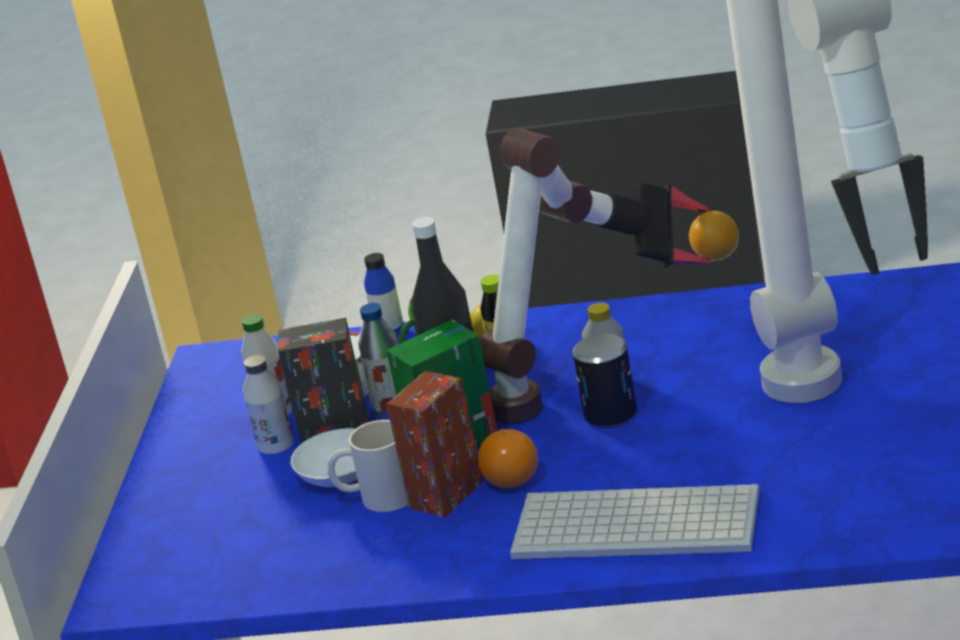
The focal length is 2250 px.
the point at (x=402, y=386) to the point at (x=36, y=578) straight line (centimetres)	54
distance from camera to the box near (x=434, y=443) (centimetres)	288
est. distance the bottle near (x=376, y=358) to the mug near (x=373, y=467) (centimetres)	23
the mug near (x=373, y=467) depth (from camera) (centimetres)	293
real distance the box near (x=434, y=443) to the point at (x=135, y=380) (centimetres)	66
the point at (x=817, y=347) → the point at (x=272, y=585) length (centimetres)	79
